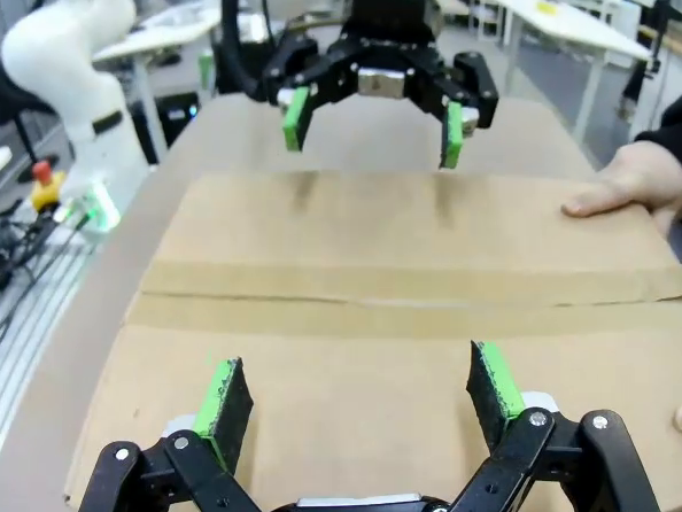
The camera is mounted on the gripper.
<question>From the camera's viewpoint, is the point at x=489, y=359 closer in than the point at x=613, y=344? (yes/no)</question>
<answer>Yes.</answer>
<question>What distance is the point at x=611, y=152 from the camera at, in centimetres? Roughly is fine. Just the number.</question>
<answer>225</answer>
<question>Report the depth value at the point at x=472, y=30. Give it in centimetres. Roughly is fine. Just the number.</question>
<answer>410</answer>
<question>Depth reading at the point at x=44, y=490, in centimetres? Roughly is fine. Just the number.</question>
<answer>21</answer>
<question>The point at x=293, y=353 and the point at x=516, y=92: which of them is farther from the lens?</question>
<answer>point at x=516, y=92</answer>
